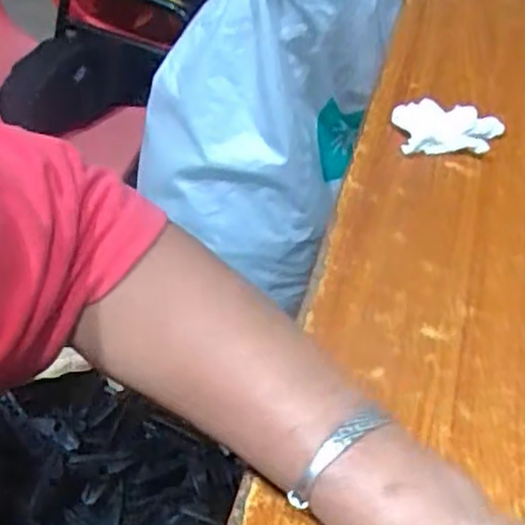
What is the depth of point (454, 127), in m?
0.51
